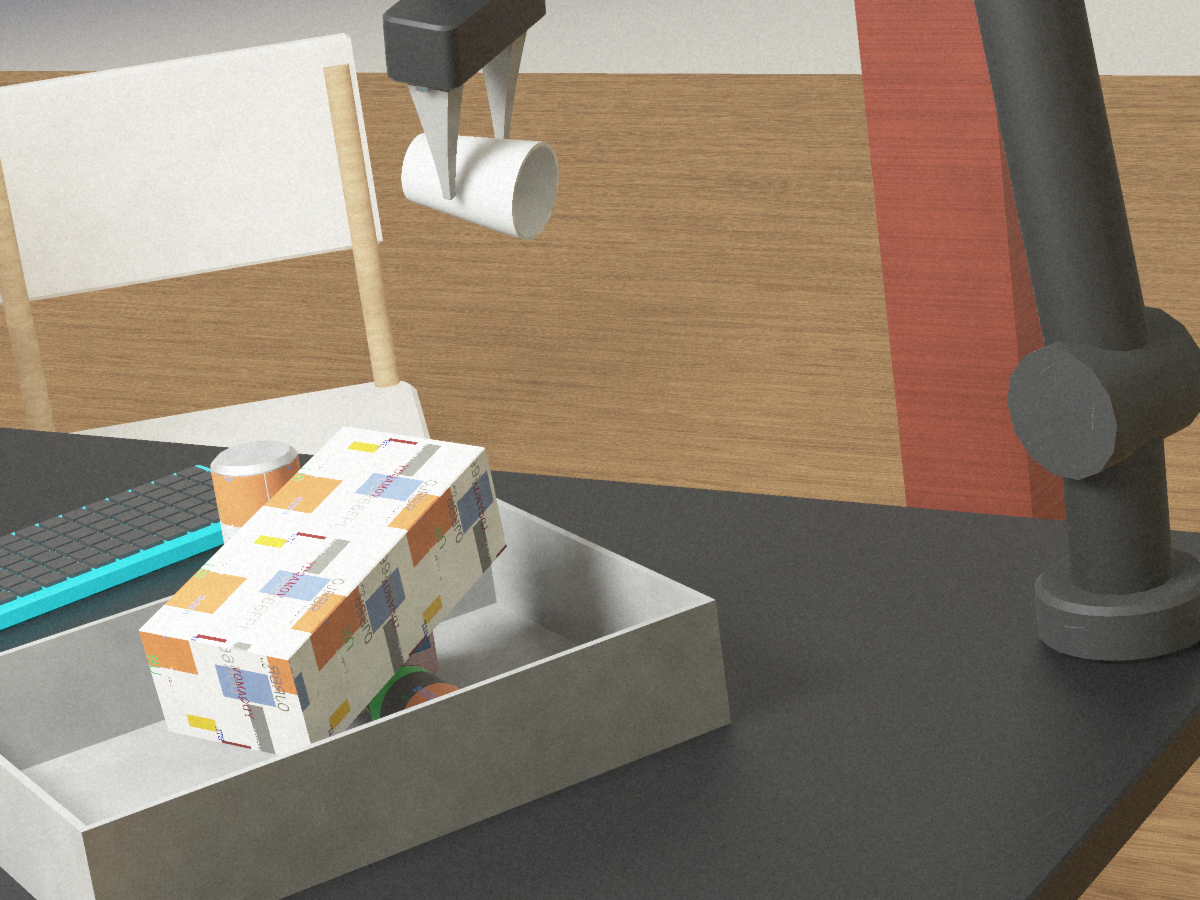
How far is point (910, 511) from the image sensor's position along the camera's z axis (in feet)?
6.462

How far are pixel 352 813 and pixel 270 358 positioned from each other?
356.8 cm

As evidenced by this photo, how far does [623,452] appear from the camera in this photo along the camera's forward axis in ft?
14.524

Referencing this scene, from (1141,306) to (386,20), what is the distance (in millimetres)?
542

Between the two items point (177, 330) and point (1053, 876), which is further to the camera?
point (177, 330)

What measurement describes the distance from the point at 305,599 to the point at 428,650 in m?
0.200

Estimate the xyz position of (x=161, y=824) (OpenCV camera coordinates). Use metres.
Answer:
(-0.220, 0.188, 1.522)

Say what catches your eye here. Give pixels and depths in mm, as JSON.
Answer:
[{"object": "box", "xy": [325, 591], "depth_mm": 1608}]

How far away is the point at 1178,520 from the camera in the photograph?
390.1 cm

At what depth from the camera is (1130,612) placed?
1.691 m

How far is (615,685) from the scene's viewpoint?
1.651 metres

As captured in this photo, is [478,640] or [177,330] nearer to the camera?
[478,640]

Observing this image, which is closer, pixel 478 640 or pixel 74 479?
pixel 478 640

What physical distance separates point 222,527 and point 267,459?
54 millimetres

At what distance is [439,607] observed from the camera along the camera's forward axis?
1.685 m

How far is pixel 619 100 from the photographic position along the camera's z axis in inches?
259.40

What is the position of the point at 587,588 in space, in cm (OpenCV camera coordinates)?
(-0.7, 8.2, 179.3)

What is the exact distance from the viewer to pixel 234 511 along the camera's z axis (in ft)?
5.970
